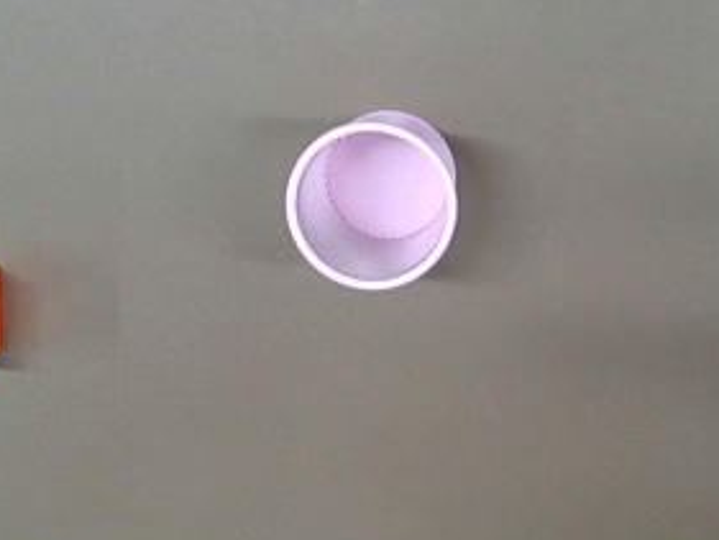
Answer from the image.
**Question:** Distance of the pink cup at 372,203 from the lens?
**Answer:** 61.0 centimetres

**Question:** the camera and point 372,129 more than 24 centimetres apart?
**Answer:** Yes

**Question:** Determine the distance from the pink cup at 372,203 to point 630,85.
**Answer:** 17.1 centimetres

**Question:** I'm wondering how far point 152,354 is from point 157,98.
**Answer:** 16.7 centimetres

